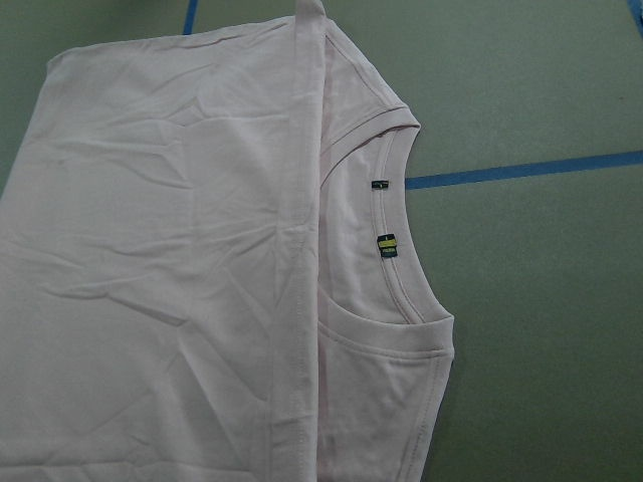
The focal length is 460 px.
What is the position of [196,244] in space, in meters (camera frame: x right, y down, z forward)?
(-0.096, 0.004, 0.351)

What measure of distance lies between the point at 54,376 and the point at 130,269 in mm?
89

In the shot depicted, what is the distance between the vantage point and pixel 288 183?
352 mm

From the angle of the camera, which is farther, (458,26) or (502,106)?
(458,26)

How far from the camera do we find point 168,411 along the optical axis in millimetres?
296

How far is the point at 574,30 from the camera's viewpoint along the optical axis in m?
0.37

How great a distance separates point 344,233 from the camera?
0.33m

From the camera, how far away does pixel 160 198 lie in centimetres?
38.1

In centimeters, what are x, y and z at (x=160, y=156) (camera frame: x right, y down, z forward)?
(-14.1, -7.2, 40.3)

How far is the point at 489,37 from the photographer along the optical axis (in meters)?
0.39

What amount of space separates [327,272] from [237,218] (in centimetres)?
8.6

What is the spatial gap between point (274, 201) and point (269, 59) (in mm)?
159

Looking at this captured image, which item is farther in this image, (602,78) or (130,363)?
(602,78)

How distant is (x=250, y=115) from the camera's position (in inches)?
15.86

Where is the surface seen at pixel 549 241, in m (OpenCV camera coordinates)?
(0.144, 0.001, 0.295)

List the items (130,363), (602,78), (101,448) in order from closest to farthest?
1. (101,448)
2. (130,363)
3. (602,78)

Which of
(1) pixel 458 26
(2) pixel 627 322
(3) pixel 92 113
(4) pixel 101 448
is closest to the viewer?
(2) pixel 627 322

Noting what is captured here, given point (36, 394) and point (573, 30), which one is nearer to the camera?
point (36, 394)

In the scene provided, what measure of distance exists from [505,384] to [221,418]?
0.558 feet

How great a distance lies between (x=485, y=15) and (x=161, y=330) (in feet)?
1.20

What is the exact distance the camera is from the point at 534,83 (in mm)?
354

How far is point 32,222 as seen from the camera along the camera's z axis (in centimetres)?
39.8

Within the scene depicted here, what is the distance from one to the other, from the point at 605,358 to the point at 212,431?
0.760ft
